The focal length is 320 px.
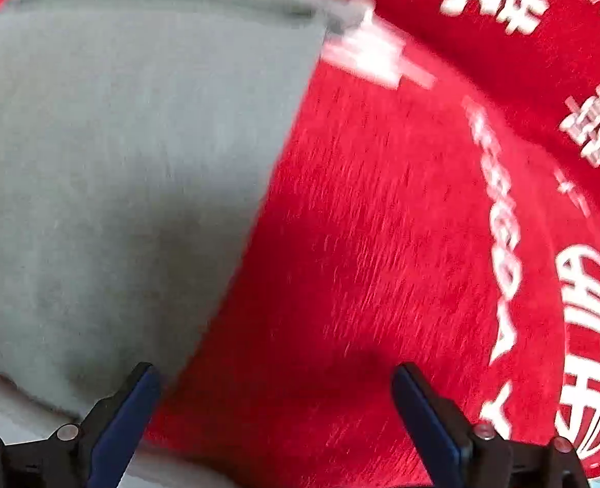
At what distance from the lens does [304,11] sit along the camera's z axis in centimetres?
20.9

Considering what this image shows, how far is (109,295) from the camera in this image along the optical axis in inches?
4.51

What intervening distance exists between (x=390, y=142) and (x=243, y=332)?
0.481ft

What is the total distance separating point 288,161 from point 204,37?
0.387ft

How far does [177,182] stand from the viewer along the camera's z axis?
0.442 feet

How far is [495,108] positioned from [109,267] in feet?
1.699

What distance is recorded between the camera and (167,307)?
4.80 inches

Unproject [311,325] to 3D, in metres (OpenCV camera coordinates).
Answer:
(0.005, 0.036, 0.136)

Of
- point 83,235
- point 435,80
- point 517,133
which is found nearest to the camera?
point 83,235

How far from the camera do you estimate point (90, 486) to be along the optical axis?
1.76 inches

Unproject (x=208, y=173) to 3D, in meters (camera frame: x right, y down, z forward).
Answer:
(-0.042, -0.034, 0.141)

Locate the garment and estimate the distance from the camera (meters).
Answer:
[94,162], 0.124 meters

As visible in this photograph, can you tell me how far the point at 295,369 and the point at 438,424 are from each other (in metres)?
0.070

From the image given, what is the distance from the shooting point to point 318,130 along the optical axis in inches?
6.82

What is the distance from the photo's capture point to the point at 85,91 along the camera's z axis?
0.135 meters

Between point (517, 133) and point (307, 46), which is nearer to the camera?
point (307, 46)

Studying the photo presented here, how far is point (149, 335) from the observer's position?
0.117 metres
